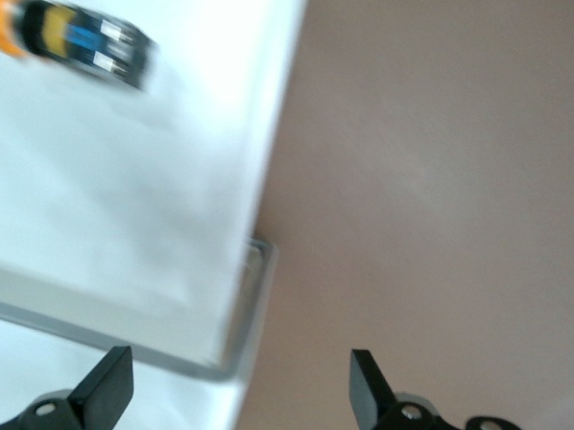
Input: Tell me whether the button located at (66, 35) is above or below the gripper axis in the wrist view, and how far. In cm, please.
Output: up 15.1 centimetres
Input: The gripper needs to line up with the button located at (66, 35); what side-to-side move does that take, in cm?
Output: left 9.1 centimetres
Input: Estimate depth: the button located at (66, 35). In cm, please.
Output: 18.6 centimetres
